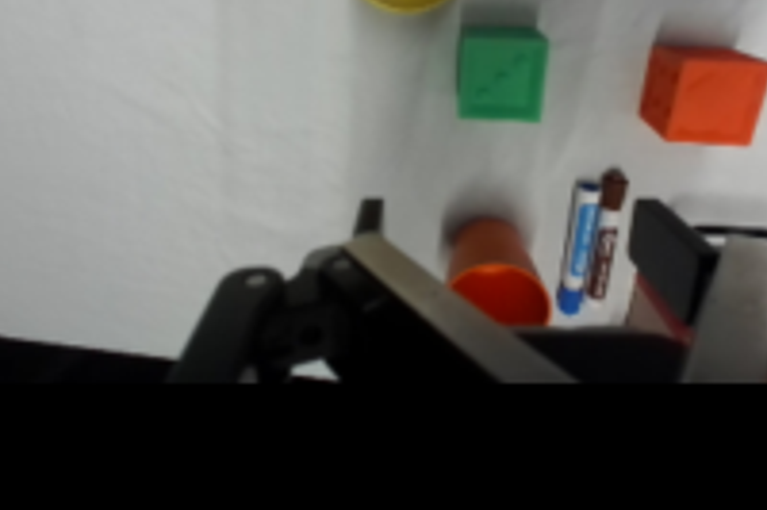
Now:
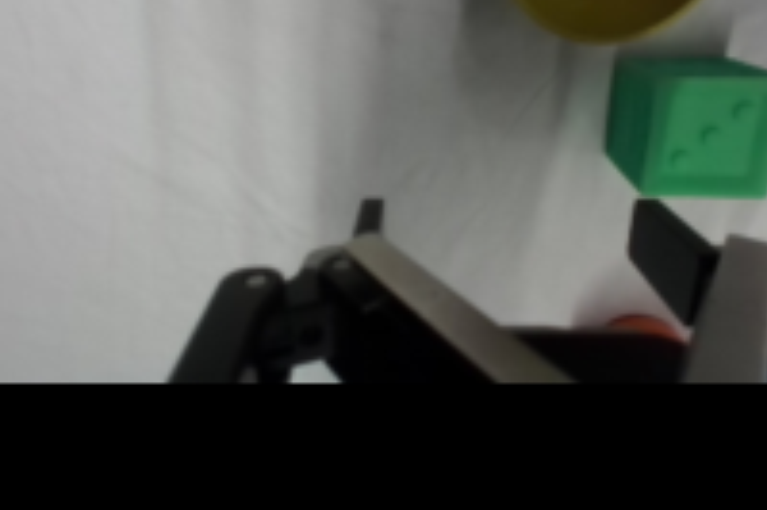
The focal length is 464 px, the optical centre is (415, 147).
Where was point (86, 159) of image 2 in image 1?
[84, 90]
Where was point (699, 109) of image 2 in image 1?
[492, 59]
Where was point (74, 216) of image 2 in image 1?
[76, 134]
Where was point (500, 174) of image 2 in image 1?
[385, 109]
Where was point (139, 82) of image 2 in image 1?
[123, 33]
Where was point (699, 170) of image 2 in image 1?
[497, 102]
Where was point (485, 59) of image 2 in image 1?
[370, 23]
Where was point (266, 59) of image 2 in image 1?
[215, 19]
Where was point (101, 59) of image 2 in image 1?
[95, 15]
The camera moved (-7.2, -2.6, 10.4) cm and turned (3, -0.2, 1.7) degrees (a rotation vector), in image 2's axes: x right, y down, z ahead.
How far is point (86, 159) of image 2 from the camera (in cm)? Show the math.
Match in image 1: (84, 90)
Lens distortion: small
Corrected for the turn = (84, 90) rotated by (-3, 0.2, -1.7) degrees = (87, 124)
Shift in y = 124 - 159 = -35 px
Pixels from centre = 124 - 147 = -23 px
Depth = (focal length * move down - pixels from centre * move ahead) / shift = (464 * (-2.6) - (-23) * 10.4) / (-35) = (-1206.4 - (-239.2)) / (-35) = -967.2 / (-35) = 27.6 cm
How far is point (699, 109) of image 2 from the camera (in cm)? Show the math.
Match in image 1: (492, 59)
Lens distortion: small
Corrected for the turn = (492, 59) rotated by (-3, 0.2, -1.7) degrees = (491, 82)
Shift in x = 491 - 699 = -208 px
Pixels from centre = 491 - 415 = 76 px
Depth = (focal length * move right - pixels from centre * move ahead) / shift = (464 * (-7.2) - 76 * 10.4) / (-208) = (-3340.8 - 790.4) / (-208) = -4131.2 / (-208) = 19.9 cm
